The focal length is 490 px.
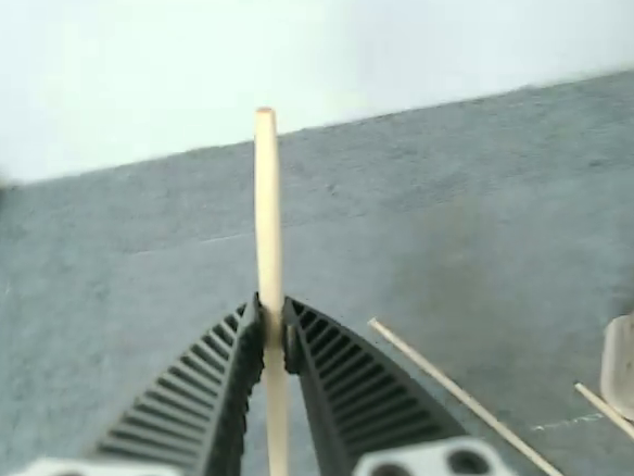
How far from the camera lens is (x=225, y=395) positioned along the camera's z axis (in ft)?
0.30

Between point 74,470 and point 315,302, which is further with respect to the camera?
point 315,302

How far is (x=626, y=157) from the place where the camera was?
426mm

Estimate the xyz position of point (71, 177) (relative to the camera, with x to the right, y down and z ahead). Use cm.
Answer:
(-24.4, -6.0, 48.2)

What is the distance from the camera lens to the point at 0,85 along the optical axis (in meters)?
0.39

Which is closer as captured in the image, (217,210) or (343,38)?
(343,38)

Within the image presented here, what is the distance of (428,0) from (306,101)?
13.2 cm

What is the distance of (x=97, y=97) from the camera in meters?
0.41

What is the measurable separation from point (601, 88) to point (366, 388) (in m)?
0.48

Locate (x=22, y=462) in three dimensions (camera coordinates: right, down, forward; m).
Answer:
(-0.217, 0.165, 0.357)

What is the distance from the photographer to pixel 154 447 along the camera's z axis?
0.08 metres

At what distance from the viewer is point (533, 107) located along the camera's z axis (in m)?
0.46

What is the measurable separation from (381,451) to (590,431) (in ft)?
1.04

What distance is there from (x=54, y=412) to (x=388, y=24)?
15.67 inches

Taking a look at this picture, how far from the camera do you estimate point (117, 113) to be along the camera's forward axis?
0.43m

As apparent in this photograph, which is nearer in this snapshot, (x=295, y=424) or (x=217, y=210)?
(x=295, y=424)

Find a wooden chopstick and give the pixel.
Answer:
[268, 210]

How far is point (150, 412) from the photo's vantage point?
8.8 centimetres
